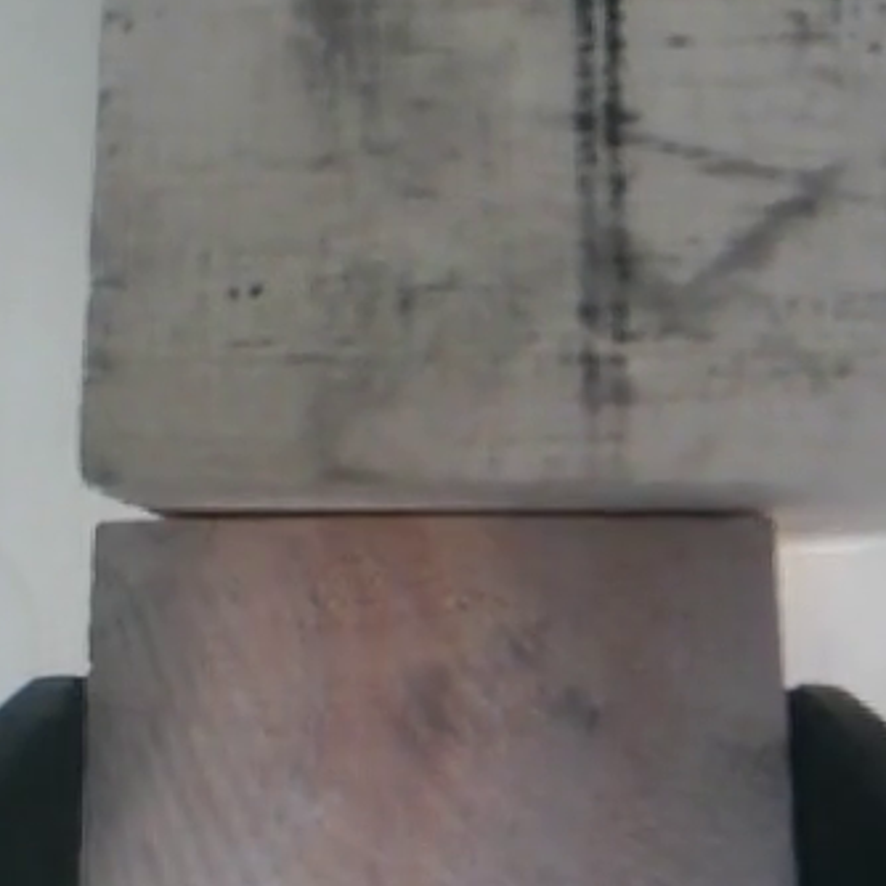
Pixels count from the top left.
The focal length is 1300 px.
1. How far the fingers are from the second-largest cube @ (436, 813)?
About 2.1 centimeters.
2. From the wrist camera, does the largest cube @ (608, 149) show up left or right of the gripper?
Right.
